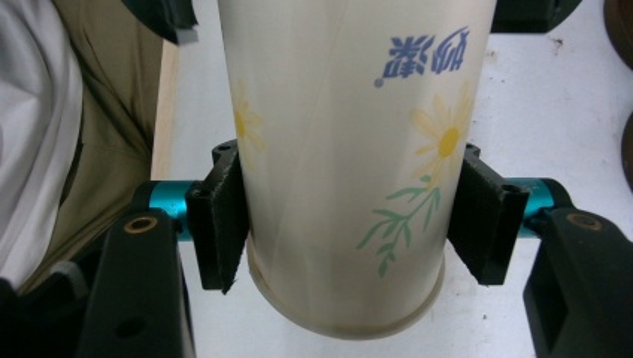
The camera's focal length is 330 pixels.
**Question:** Please identify which of the point at (172, 154) and the point at (226, 278) is nearest the camera. Tell me briefly.
**Answer:** The point at (226, 278) sits closer.

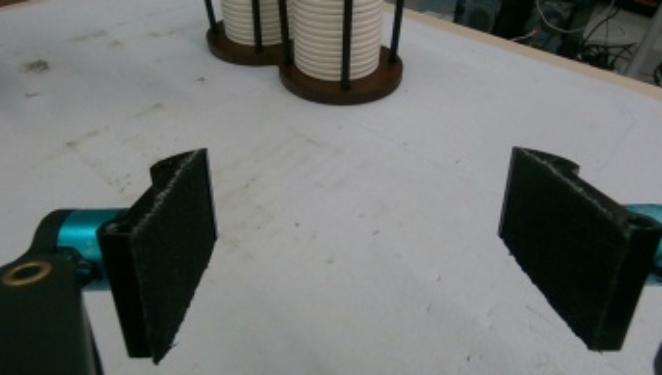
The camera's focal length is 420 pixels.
**Question:** Please identify which of the point at (226, 122) and the point at (395, 302) is nearest the camera. Tell me briefly.
**Answer:** The point at (395, 302) sits closer.

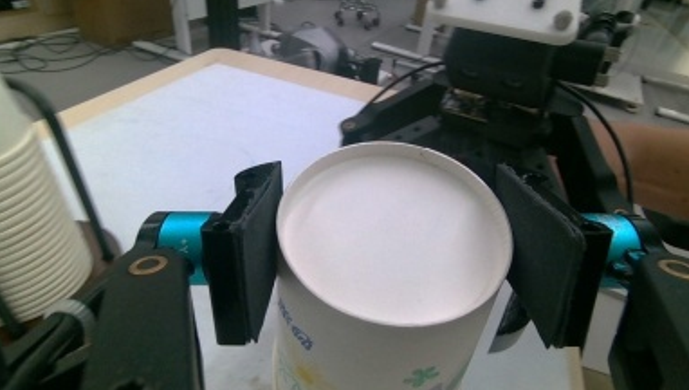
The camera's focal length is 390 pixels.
**Question:** Please identify which of the point at (321, 92) and the point at (161, 112) is nearest the camera. Tell me briefly.
**Answer:** The point at (161, 112) sits closer.

